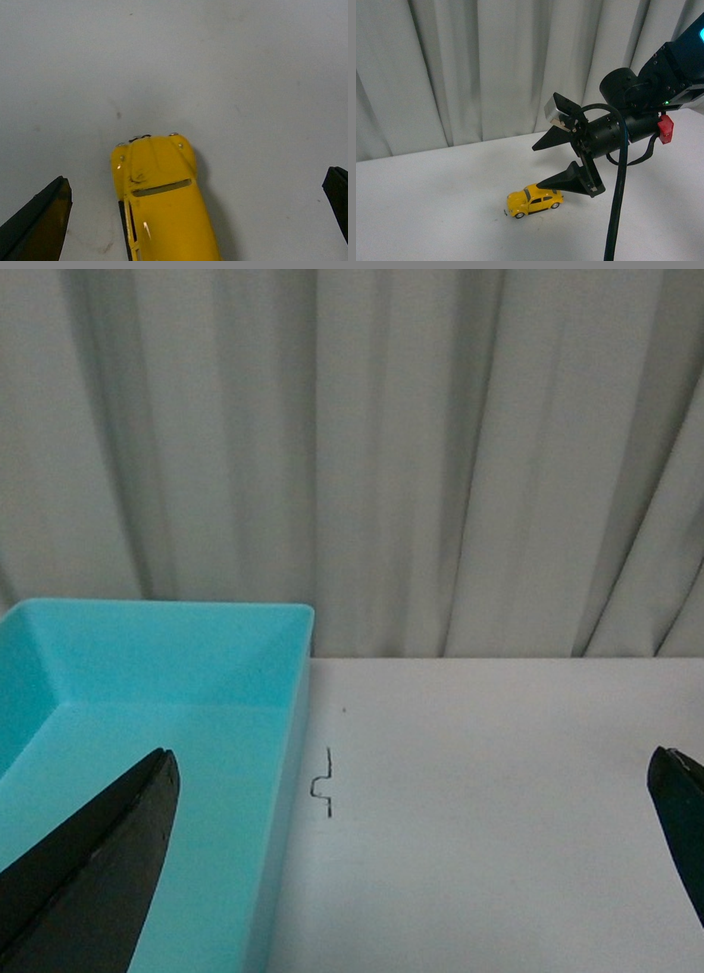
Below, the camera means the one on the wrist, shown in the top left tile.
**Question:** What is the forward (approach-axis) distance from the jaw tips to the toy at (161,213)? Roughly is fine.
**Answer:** 0.03 m.

